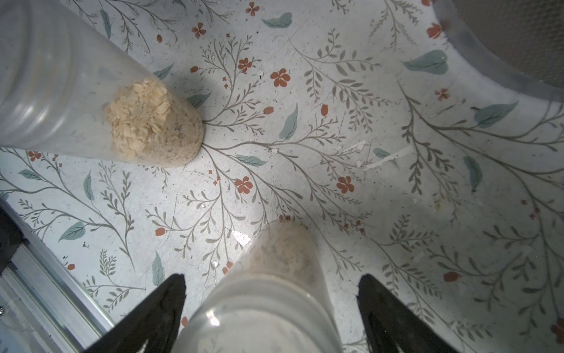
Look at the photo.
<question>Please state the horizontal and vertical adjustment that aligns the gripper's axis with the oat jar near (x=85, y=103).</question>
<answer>left by 8.8cm, up by 7.4cm</answer>
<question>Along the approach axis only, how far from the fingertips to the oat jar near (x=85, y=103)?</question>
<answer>3.2cm</answer>
